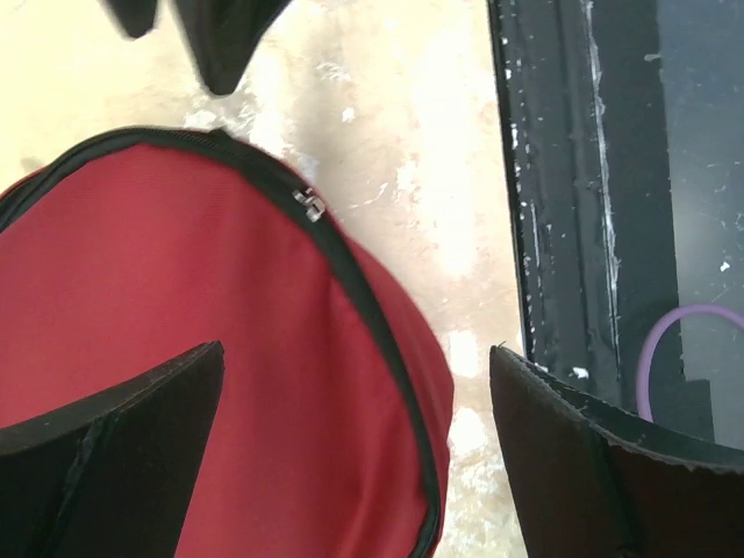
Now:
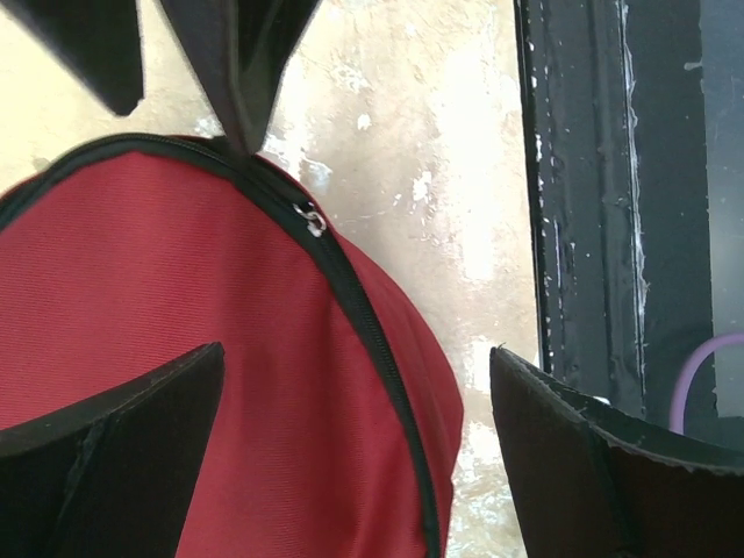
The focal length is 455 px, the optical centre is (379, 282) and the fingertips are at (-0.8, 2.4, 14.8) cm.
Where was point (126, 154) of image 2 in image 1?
[133, 146]
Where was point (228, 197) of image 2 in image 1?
[232, 185]
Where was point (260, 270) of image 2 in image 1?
[266, 253]
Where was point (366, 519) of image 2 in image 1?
[369, 495]
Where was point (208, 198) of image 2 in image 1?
[214, 187]
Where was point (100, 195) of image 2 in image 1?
[108, 188]
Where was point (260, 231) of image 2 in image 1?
[263, 218]
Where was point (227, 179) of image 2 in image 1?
[232, 169]
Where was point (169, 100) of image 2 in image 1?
[157, 97]
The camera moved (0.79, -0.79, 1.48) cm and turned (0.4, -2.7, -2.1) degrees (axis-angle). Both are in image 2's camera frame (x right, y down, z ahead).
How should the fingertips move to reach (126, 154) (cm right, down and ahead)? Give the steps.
Match in image 1: (133, 146)
Lens distortion: small
Without the rotation = (133, 146) rotated by (-0.4, 2.7, 2.1) degrees = (165, 144)
Parallax in x = 165 − 126 = 39 px
Pixels from centre = 165 − 379 = -214 px
Depth = (focal length × move right − pixels from centre × move ahead) ÷ parallax = (455 × 0.79 − (-214) × 1.48) ÷ 39 = (359.45 − (-316.72)) ÷ 39 = 676.17 ÷ 39 = 17.3 cm
Right of the camera ≈ -9.8 cm
Down from the camera ≈ -5.0 cm
From the fingertips = (right, down, depth) − fingertips = (-9.8, -5.0, 17.3) − (-0.8, 2.4, 14.8) = (-9.0, -7.4, 2.5) cm
Between the fingers? no
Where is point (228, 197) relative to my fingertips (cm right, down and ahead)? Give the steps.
Match in image 1: (232, 185)
Lens distortion: small
Without the rotation = (232, 185) rotated by (-0.4, 2.7, 2.1) degrees = (259, 185)
Parallax in x = 259 − 228 = 31 px
Pixels from centre = 259 − 379 = -120 px
Depth = (focal length × move right − pixels from centre × move ahead) ÷ parallax = (455 × 0.79 − (-120) × 1.48) ÷ 31 = (359.45 − (-177.6)) ÷ 31 = 537.05 ÷ 31 = 17.3 cm
Right of the camera = (x − centre x) × depth ÷ focal length = (228 − 379) × 17.3 ÷ 455 = -5.7 cm
Down from the camera = (y − centre y) × depth ÷ focal length = (197 − 282) × 17.3 ÷ 455 = -3.2 cm
From the fingertips = (right, down, depth) − fingertips = (-5.7, -3.2, 17.3) − (-0.8, 2.4, 14.8) = (-4.9, -5.6, 2.5) cm
Between the fingers? no
